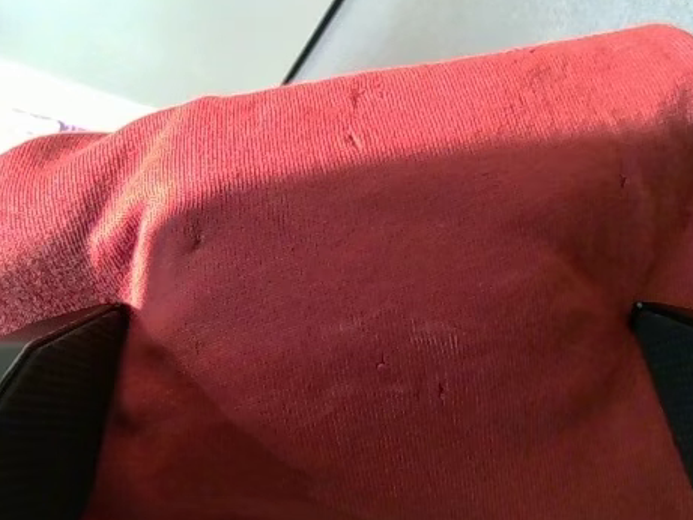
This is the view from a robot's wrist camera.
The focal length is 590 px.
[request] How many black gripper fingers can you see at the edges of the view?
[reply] Two black gripper fingers are visible, one on each side.
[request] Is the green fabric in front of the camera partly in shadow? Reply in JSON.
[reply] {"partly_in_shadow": true, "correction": "the fabric is red, not green"}
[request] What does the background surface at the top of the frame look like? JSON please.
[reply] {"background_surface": "pale grey, with a dark line running across it"}
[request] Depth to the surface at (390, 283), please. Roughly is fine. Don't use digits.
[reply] ninety-seven millimetres
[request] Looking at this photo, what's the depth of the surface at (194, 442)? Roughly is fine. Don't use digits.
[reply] ninety-six millimetres
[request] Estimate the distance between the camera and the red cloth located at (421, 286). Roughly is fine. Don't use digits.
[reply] ninety-six millimetres
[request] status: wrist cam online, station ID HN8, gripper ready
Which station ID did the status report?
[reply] Station ID HN8
